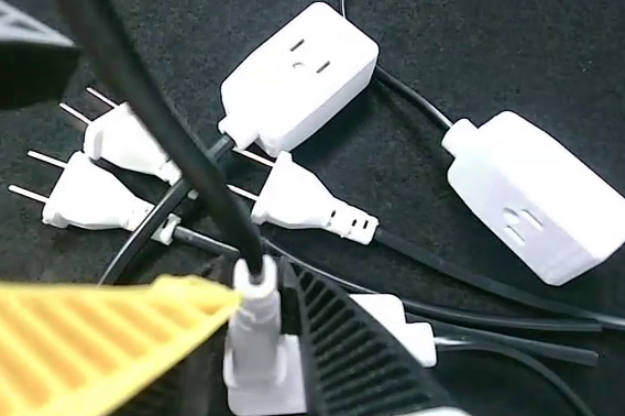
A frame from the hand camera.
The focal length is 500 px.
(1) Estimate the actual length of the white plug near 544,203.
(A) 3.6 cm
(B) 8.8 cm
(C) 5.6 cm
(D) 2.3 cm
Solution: (C) 5.6 cm
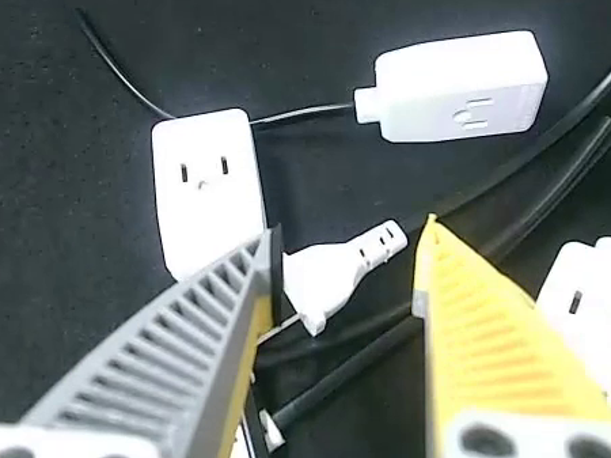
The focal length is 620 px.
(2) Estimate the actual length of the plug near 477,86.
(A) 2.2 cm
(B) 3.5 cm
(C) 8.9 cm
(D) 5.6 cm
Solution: (D) 5.6 cm
